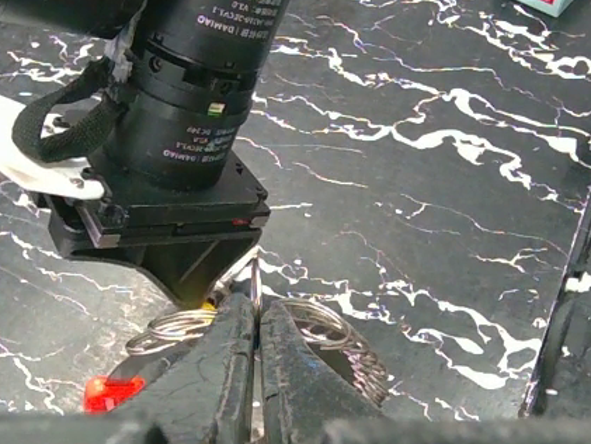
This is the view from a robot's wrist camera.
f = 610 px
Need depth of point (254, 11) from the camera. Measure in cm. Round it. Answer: Maybe 22 cm.
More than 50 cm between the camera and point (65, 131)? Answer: no
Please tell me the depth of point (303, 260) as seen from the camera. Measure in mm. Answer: That's 375 mm.
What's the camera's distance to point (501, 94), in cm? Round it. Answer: The depth is 44 cm.
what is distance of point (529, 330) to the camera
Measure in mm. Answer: I'd say 343 mm.
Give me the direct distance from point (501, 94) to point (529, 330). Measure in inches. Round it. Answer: Looks like 7 in.
